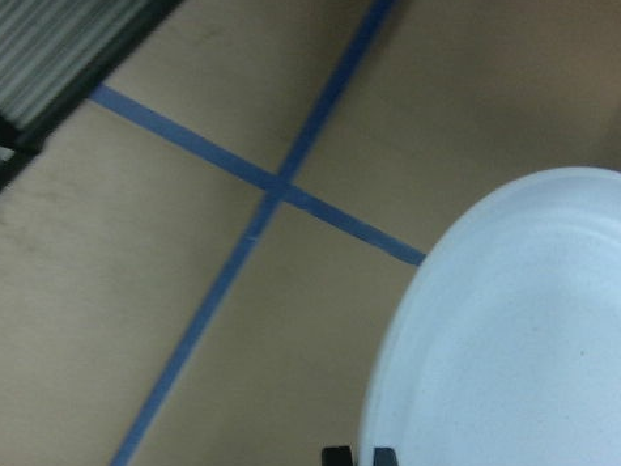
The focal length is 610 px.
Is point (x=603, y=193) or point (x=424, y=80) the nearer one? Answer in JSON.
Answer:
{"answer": "point (x=603, y=193)"}
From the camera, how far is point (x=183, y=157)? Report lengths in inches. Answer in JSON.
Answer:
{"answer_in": 12.8}
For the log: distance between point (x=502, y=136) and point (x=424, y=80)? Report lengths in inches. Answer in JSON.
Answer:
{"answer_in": 2.3}
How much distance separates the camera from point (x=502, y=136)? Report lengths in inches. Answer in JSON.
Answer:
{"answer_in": 13.9}
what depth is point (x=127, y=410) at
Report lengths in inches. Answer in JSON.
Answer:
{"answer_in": 14.4}
